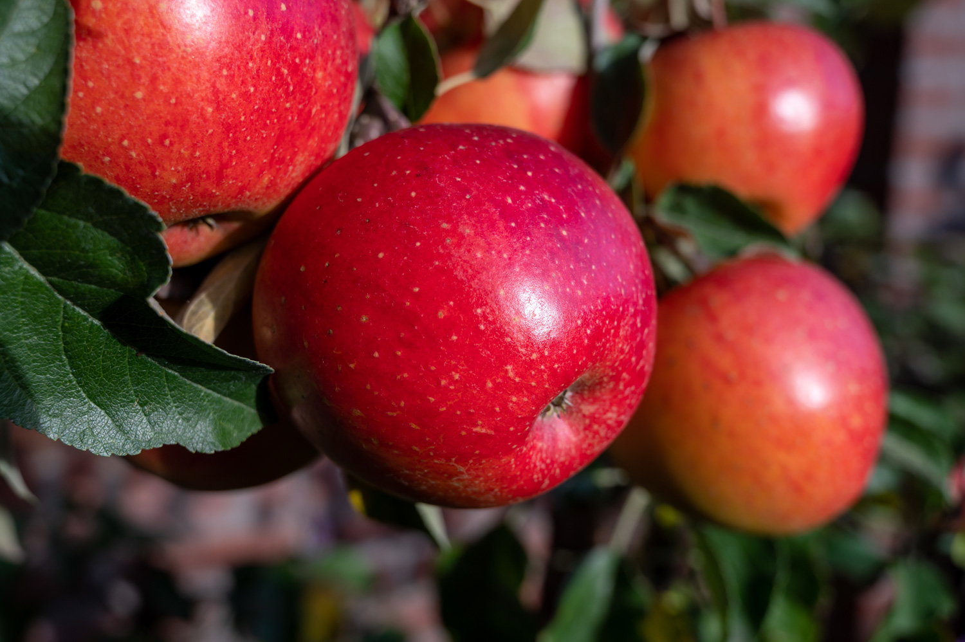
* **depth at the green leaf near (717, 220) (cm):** 25.9
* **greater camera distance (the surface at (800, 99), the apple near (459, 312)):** surface at (800, 99)
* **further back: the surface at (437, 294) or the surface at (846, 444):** surface at (846, 444)
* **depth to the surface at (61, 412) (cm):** 18.2
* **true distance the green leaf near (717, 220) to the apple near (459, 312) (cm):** 10.0
